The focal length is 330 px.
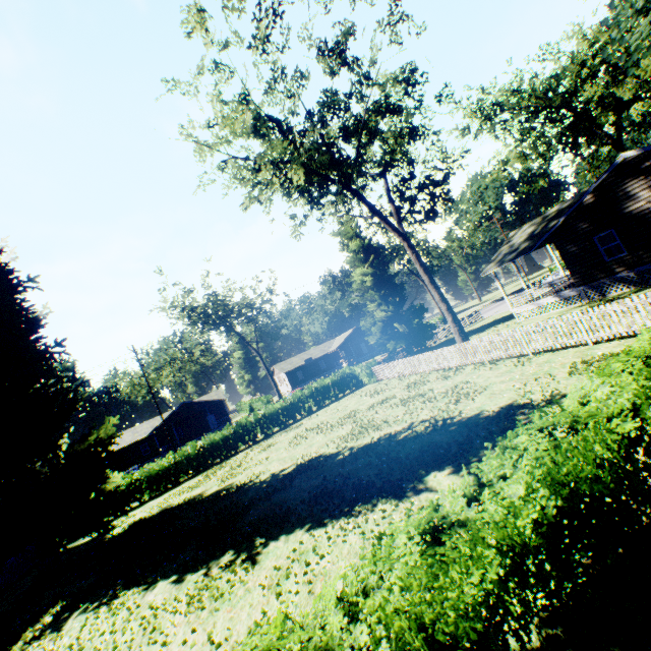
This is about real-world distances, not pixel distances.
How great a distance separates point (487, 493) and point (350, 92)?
847 inches

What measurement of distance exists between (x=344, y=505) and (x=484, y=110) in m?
44.6

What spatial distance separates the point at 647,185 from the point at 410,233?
38636 millimetres

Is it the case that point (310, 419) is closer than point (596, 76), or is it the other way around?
point (310, 419)

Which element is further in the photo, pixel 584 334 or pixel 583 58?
pixel 583 58

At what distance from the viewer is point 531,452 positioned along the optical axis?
3881mm

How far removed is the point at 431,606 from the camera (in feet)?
8.77

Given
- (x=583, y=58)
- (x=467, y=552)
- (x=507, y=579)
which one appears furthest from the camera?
(x=583, y=58)

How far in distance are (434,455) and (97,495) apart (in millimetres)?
18796

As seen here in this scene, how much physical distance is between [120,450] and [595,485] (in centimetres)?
5792

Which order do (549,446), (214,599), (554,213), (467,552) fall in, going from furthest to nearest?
(554,213) > (214,599) > (549,446) > (467,552)

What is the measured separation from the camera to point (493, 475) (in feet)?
12.9

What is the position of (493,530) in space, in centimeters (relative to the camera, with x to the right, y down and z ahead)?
(150, 183, 290)

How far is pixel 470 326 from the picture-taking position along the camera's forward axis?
37719 millimetres

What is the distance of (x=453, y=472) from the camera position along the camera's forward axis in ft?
25.9

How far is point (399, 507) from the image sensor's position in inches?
295

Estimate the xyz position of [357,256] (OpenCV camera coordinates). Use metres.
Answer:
(3.26, -6.99, 33.12)

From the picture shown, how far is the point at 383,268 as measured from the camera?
32.8 metres

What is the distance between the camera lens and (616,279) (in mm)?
18703

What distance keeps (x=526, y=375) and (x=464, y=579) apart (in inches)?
449

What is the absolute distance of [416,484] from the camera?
26.6 feet

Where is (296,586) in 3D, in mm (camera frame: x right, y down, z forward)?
(-569, 5122, 6391)

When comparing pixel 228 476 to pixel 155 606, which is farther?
pixel 228 476
